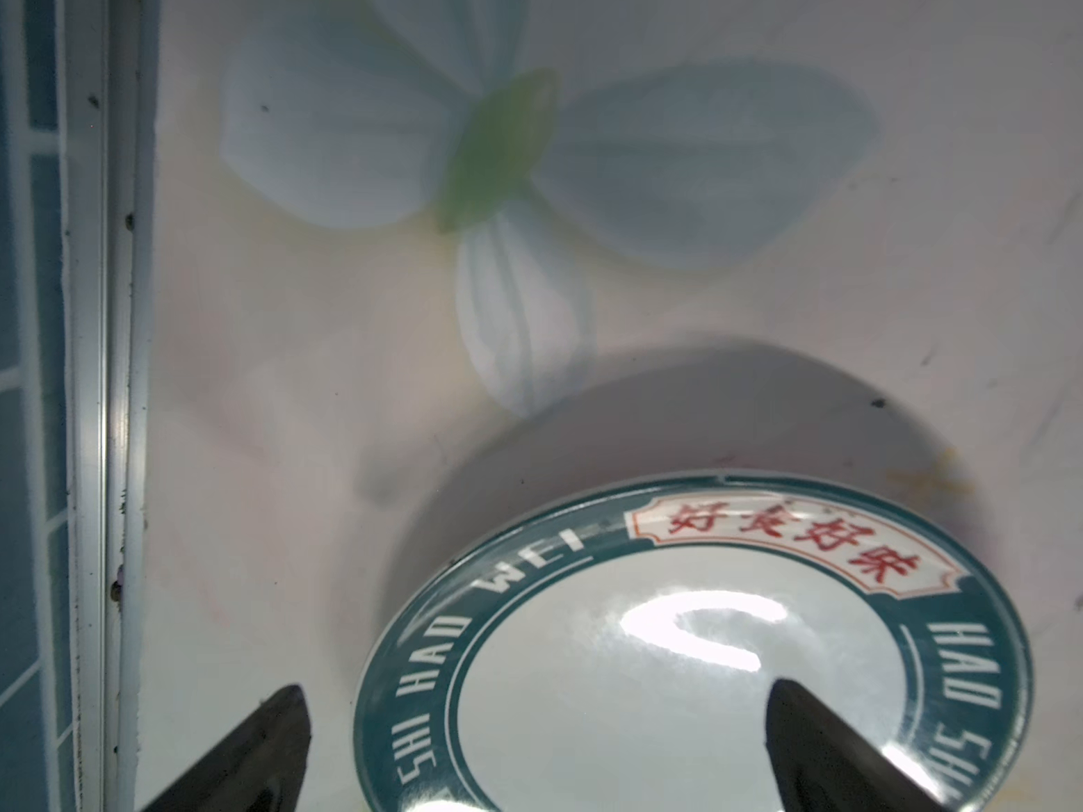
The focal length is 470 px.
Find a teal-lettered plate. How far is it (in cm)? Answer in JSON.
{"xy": [568, 677], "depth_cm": 13.6}
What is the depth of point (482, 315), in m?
0.102
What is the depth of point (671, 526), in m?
0.109
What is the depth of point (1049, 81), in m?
0.084
